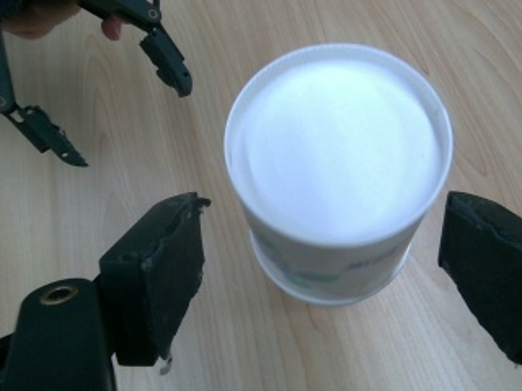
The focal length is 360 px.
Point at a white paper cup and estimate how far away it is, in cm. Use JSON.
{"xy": [338, 139], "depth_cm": 10.4}
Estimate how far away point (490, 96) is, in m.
0.287
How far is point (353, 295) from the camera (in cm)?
15.0
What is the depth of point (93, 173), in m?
0.299
